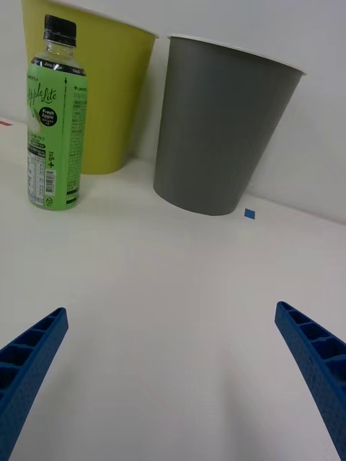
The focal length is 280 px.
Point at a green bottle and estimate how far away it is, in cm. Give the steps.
Position in the image: (57, 91)
Edge pixels: (57, 17), (57, 209)
Apparent size = 209 - 17 = 192 px
Actual size ≈ 20.2 cm
Depth = focal length · actual size / apparent size = 280 · 20.2 / 192 = 29.5 cm
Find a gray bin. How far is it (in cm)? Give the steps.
Position in the image: (216, 117)
Edge pixels: (196, 212), (238, 49)
Apparent size = √((238 - 196)² + (212 - 49)²) = 168 px
Actual size ≈ 22.7 cm
Depth = focal length · actual size / apparent size = 280 · 22.7 / 168 = 37.8 cm
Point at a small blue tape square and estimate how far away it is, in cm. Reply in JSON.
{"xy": [248, 213], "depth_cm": 51.2}
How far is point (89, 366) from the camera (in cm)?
19.9
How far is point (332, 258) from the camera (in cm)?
43.7
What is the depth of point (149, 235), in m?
0.37
